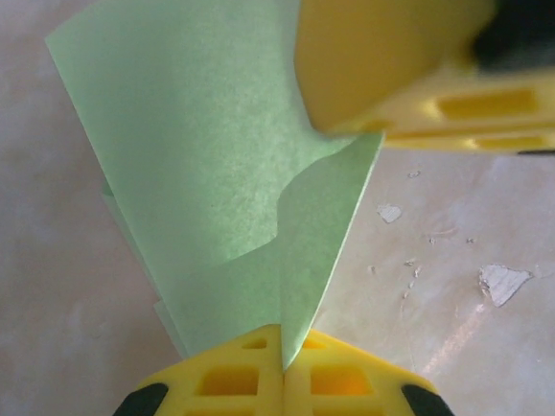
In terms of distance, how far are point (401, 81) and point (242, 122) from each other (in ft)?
0.30

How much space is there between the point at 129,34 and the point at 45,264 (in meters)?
0.08

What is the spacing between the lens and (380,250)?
12.3cm

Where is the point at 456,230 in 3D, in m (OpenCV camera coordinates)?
(0.060, 0.008, 0.125)

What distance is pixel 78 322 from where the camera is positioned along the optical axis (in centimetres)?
11.6

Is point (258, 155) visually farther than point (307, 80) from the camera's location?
Yes

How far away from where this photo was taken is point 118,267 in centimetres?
11.9

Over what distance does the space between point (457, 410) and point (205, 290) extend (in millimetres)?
86

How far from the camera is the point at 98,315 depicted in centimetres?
11.7

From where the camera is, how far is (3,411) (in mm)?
111

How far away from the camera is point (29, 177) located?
0.12 m

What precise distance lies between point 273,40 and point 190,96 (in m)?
0.04

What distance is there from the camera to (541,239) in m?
0.12

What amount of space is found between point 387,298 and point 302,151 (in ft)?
0.18

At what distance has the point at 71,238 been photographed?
0.395 ft

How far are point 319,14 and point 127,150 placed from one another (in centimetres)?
9.2

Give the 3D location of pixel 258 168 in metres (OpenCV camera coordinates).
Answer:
(-0.006, -0.013, 0.124)

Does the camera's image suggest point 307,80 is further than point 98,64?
No

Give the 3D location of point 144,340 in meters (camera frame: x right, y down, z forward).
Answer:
(-0.041, 0.041, 0.116)

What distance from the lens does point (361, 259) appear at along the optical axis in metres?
0.12
